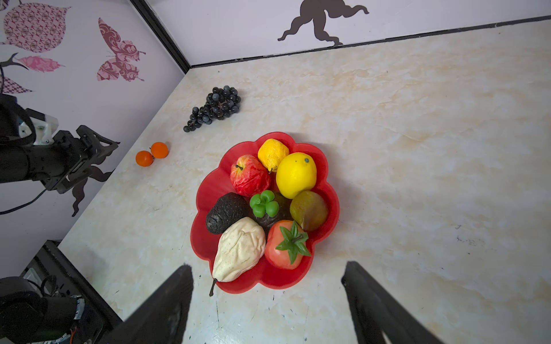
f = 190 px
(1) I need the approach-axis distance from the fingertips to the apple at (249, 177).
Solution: 22.2 centimetres
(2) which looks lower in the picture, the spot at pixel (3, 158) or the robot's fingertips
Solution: the robot's fingertips
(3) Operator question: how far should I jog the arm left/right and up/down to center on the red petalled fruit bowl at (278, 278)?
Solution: right: 1.2 centimetres, down: 15.0 centimetres
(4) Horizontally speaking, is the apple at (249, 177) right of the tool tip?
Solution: no
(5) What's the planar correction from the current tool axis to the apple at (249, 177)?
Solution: left: 3.4 centimetres, down: 7.4 centimetres
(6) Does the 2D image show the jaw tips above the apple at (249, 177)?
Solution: no
